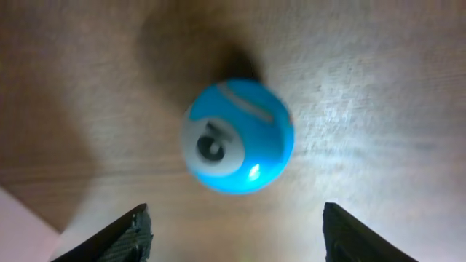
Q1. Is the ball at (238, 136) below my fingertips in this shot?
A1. No.

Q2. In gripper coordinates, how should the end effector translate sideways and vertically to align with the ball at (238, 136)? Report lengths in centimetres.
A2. Move the gripper 0.3 cm to the right and 2.6 cm up.

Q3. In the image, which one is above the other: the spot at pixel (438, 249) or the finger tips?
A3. In the image, the finger tips are above the spot at pixel (438, 249).

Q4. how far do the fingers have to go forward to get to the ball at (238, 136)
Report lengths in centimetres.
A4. Roughly 2.0 cm ahead of the tips.

